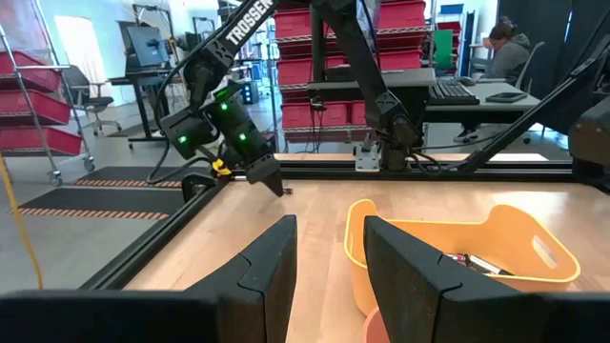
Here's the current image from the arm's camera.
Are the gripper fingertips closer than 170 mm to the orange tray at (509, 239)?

No.

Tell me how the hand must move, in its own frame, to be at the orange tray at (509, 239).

226 mm to the right; 139 mm down; 216 mm forward.

